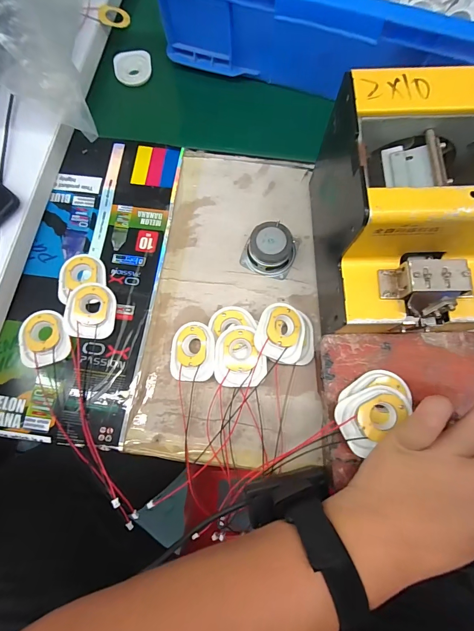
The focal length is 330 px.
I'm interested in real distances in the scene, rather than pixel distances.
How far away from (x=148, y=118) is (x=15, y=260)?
30.9 cm

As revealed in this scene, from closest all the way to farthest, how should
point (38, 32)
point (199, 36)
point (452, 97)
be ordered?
point (452, 97), point (38, 32), point (199, 36)

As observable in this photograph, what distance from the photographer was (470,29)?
31.6 cm

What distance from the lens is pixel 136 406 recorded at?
322mm

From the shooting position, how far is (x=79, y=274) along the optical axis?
1.188ft

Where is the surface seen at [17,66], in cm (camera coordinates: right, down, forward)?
(-19.4, -22.0, 28.8)

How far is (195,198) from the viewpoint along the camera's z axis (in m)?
0.38

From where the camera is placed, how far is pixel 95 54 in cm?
42.4

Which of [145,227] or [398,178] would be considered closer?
[398,178]

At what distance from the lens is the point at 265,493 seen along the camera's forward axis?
0.27 m

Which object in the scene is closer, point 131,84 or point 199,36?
point 199,36

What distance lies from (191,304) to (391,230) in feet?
0.68

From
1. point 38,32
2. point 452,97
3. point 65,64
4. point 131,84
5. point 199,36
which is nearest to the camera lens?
point 452,97

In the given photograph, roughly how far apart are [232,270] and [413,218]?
0.633 feet

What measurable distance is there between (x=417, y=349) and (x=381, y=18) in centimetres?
31.9

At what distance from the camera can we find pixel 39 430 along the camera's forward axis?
316mm

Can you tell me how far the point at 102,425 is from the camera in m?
0.32

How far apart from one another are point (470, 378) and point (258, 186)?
289mm

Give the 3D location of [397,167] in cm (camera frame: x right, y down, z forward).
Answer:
(12.2, -11.2, 24.9)

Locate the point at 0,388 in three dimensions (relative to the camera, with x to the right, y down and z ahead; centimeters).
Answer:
(-23.8, 7.3, 32.9)

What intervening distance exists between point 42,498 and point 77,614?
0.26 metres

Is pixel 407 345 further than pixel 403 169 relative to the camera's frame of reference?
Yes

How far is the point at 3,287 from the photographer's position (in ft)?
1.11
